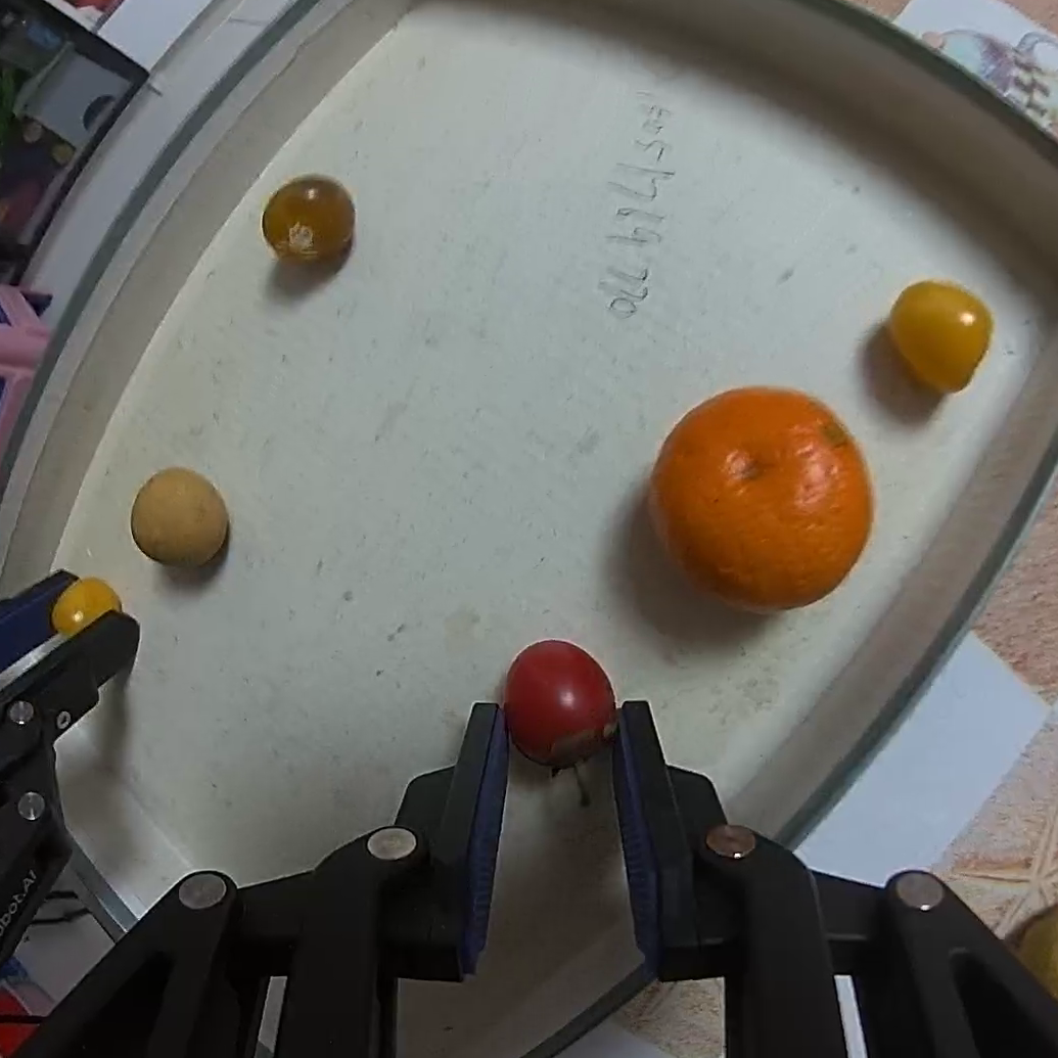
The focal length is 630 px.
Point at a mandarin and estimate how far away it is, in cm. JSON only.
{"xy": [762, 493], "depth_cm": 9.2}
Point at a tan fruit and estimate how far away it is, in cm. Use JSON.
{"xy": [176, 520], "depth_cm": 12.9}
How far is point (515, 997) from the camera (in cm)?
13.8
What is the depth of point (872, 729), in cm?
9.8
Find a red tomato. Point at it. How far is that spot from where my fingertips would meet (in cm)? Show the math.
Where the fingertips would meet: at (561, 739), depth ≈ 12.9 cm
Red tomato: at (557, 691), depth ≈ 11.6 cm
Ahead = object depth - fingertip depth = 11.6 - 12.9 = -1.3 cm
Right of the fingertips ≈ -0.1 cm
Down from the fingertips ≈ -1.3 cm
Straight-line distance = √(ahead² + right² + down²) = √((-1.3)² + (-0.1)² + (-1.3)²) = 1.8 cm
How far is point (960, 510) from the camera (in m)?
0.111
